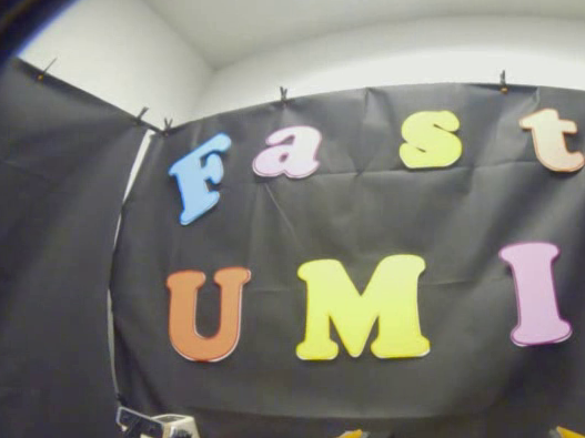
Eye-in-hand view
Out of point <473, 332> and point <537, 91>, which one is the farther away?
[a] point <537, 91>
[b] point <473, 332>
a
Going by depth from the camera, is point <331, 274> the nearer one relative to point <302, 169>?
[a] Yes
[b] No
a
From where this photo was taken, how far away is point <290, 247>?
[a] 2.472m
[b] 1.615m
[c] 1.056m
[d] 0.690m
c
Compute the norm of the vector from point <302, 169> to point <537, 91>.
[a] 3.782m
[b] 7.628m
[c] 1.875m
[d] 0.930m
d
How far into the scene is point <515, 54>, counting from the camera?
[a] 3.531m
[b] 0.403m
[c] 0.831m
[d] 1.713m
d
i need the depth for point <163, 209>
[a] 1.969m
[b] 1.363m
b
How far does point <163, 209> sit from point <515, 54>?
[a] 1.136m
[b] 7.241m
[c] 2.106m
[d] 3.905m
c
